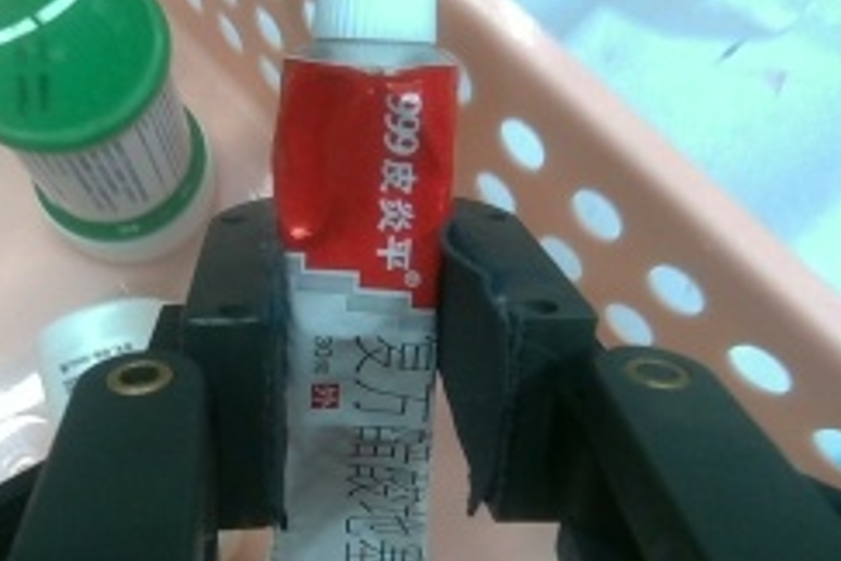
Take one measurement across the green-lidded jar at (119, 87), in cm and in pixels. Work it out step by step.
True size ~ 3.4 cm
Edge pixels: (24, 165), (172, 44)
Size in the image = sqrt((172 - 24)**2 + (165 - 44)**2) = 191 px
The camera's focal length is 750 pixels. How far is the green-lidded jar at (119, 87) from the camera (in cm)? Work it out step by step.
Depth = focal length * true size / size in the image = 750 * 3.4 / 191 = 13.4 cm
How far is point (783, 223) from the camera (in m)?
0.18
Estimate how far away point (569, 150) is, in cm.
10.4
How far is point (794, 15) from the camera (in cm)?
19.5
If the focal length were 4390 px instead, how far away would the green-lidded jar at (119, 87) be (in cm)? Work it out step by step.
Depth = focal length * true size / size in the image = 4390 * 3.4 / 191 = 78.1 cm
